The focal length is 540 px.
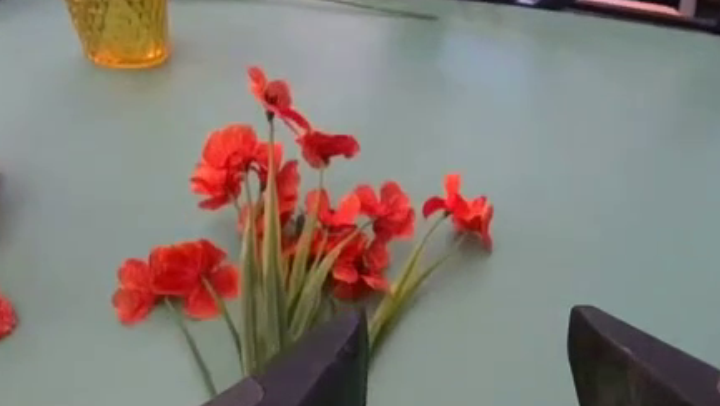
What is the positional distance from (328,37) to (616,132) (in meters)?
0.27

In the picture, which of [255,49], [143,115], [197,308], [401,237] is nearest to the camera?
[197,308]

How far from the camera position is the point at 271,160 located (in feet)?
0.81

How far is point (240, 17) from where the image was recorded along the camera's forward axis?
534mm

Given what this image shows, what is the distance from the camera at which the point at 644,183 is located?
358mm

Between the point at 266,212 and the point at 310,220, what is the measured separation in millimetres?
27

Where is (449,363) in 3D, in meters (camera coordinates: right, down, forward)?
(0.039, 0.070, 0.230)

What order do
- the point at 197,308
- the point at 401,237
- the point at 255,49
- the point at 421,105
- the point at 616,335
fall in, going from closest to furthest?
the point at 616,335
the point at 197,308
the point at 401,237
the point at 421,105
the point at 255,49

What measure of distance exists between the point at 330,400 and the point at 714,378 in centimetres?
5.3

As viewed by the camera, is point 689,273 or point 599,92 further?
point 599,92

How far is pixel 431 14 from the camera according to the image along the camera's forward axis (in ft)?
1.93

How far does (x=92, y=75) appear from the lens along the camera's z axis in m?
0.42

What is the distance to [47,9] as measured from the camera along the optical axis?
0.51 metres

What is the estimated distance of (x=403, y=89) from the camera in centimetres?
44.1

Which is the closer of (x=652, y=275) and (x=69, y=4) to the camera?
(x=652, y=275)

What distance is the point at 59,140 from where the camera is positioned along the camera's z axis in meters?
0.35

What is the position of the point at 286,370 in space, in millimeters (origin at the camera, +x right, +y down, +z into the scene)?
(-10, 24, 76)

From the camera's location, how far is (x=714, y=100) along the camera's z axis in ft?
1.58

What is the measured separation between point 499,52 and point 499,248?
293 millimetres

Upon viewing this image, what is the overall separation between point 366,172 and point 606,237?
0.15 metres

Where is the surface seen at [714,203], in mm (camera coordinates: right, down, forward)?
(242, 0, 344)

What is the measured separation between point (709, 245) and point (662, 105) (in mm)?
197

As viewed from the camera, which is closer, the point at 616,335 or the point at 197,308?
the point at 616,335
